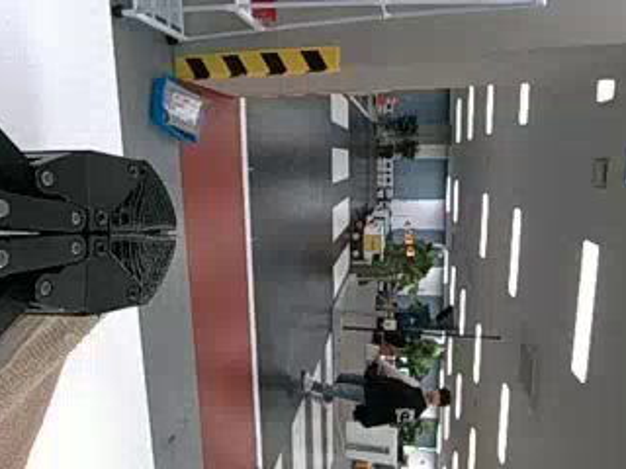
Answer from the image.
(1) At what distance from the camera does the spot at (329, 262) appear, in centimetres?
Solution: I'd say 653.6 cm.
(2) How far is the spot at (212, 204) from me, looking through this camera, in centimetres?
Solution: I'd say 247.7 cm.
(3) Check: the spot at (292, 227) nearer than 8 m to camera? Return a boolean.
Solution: True
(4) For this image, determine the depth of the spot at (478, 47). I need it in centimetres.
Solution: Roughly 171.9 cm.
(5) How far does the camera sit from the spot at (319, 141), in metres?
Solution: 5.613 m or so.
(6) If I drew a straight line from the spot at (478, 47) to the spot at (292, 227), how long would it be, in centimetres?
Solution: Close to 283.3 cm.
